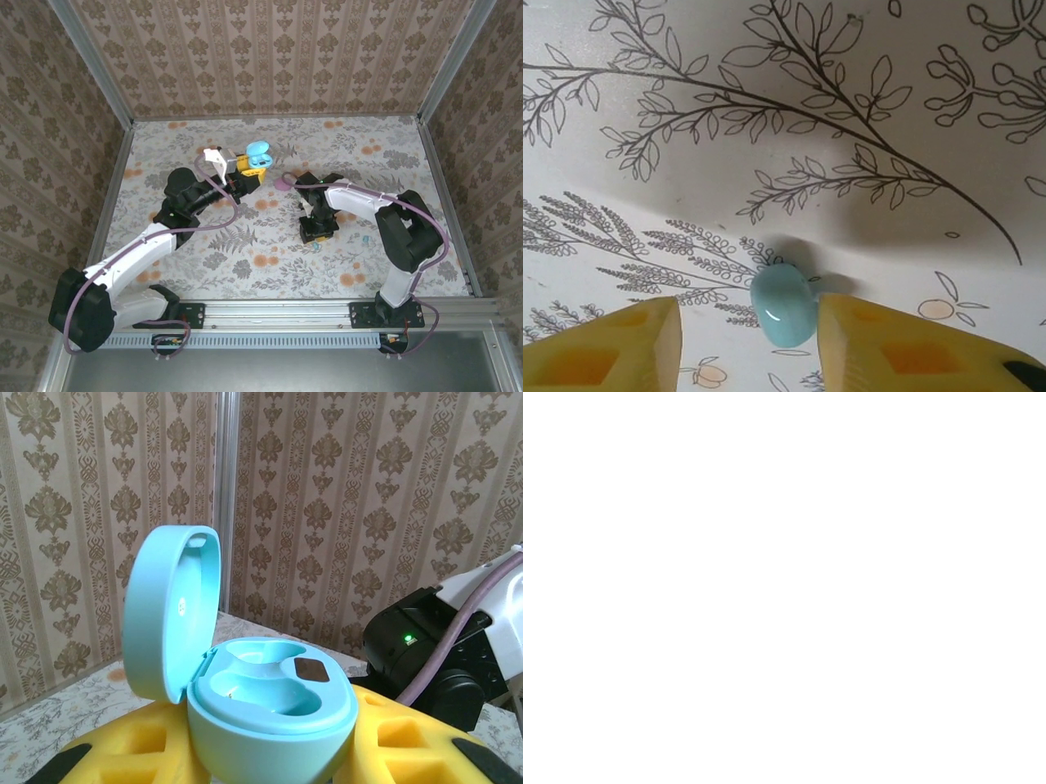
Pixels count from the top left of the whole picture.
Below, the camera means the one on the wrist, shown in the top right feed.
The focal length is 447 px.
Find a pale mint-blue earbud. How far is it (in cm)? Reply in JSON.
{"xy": [784, 304], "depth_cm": 10.3}
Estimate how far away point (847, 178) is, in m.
0.094
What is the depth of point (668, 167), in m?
0.099
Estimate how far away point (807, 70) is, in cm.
8.2
